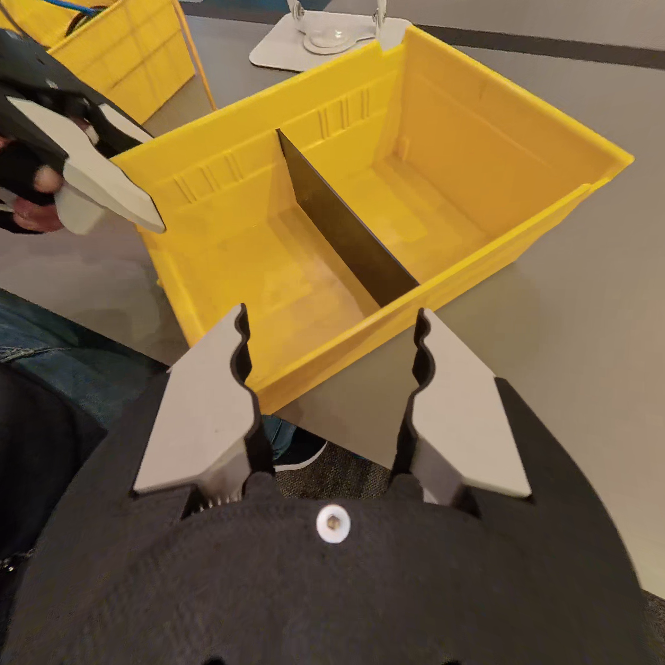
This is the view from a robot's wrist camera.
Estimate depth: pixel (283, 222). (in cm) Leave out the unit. 30.0
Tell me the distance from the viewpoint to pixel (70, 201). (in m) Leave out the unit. 0.183
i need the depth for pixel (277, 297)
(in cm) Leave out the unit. 26.7
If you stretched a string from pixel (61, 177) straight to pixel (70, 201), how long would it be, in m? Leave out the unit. 0.015
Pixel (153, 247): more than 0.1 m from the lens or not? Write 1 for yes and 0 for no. 1
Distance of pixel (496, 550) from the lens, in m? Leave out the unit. 0.047
